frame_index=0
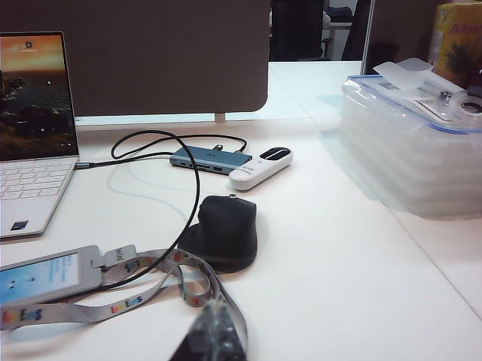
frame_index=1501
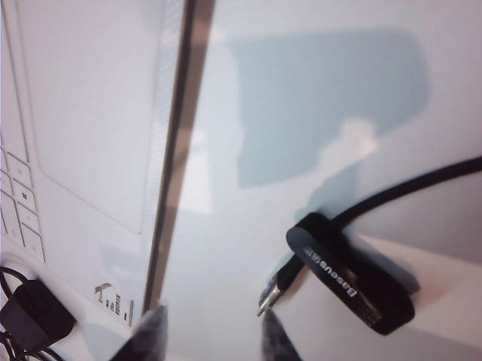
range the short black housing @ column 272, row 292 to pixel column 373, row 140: 7.3 cm
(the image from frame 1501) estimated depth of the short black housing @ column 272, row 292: 13.7 cm
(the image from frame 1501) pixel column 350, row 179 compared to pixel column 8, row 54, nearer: Pixel column 350, row 179
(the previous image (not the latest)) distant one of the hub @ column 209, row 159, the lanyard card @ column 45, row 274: The hub
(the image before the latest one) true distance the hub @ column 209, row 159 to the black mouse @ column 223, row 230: 21.4 cm
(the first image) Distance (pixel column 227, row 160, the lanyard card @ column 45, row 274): 28.5 cm
